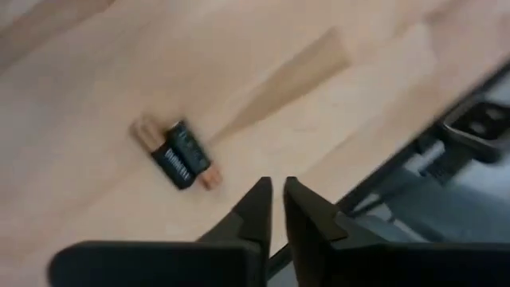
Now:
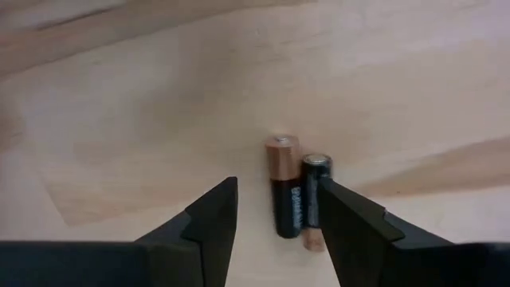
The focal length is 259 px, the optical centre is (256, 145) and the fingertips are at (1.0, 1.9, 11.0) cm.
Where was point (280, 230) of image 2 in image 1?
[177, 186]
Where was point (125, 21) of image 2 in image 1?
out of view
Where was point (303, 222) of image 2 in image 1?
[190, 172]
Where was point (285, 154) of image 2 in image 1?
[145, 132]
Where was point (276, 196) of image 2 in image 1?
[159, 163]
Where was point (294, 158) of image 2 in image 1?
[153, 131]
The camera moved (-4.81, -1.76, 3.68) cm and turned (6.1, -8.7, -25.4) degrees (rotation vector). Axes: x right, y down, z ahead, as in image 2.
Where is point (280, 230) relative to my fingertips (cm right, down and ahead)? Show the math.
In image 1: (177, 186)
Lens distortion: small
Corrected for the turn = (177, 186) rotated by (-6.1, 8.7, 25.4) degrees = (201, 183)
Parallax in x = 201 - 280 = -79 px
Pixels from centre = 201 - 256 = -55 px
Depth = (focal length · move right - pixels from centre · move ahead) / parallax = (259 · (-4.81) - (-55) · 3.68) / (-79) = (-1245.79 - (-202.4)) / (-79) = -1043.39 / (-79) = 13.2 cm
Right of the camera = (x - centre x) · depth / focal length = (280 - 256) · 13.2 / 259 = 1.2 cm
Down from the camera = (y - centre y) · depth / focal length = (230 - 145) · 13.2 / 259 = 4.3 cm
From the fingertips = (right, down, depth) - fingertips = (1.2, 4.3, 13.2) - (1.0, 1.9, 11.0) = (0.2, 2.4, 2.2) cm
Between the fingers? no
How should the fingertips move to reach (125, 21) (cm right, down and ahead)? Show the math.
In image 1: out of view, so can't triangulate
Estimated depth ≈ 9.9 cm
Right of the camera = (x - centre x) · depth / focal length = (125 - 256) · 9.9 / 259 = -5.0 cm
Down from the camera = (y - centre y) · depth / focal length = (21 - 145) · 9.9 / 259 = -4.7 cm
From the fingertips = (right, down, depth) - fingertips = (-5.0, -4.7, 9.9) - (1.0, 1.9, 11.0) = (-6.0, -6.6, -1.1) cm
Between the fingers? no
